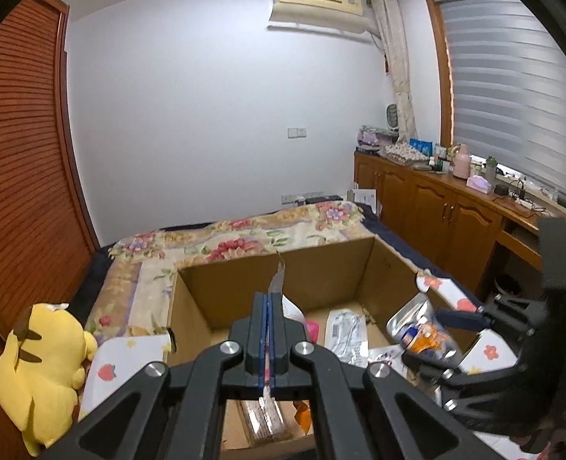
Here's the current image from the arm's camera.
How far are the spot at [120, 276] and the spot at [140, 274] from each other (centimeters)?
Around 9 cm, point to point.

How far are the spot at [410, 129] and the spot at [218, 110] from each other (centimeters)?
Around 162 cm, point to point.

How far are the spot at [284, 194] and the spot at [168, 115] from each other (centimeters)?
Around 124 cm, point to point.

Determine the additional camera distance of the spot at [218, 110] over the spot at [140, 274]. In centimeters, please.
Close to 83 cm.

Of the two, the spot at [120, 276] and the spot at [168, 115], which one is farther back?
I think the spot at [168, 115].

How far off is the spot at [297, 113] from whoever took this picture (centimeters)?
Its depth is about 190 cm.

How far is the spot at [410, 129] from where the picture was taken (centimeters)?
The spot at [410, 129] sits about 175 cm away.

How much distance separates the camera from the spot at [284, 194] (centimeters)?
Its depth is about 219 cm.

